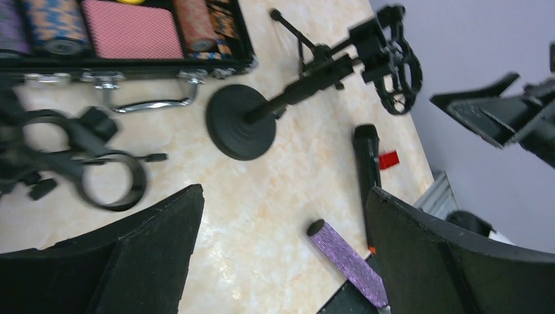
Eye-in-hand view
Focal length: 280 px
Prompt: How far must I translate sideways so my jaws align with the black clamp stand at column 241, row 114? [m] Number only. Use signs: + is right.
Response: -0.056

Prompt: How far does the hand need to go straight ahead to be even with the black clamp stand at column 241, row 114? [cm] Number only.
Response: 21.3

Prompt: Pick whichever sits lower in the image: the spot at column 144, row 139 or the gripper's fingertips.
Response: the gripper's fingertips

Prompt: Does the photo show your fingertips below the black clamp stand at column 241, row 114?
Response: yes

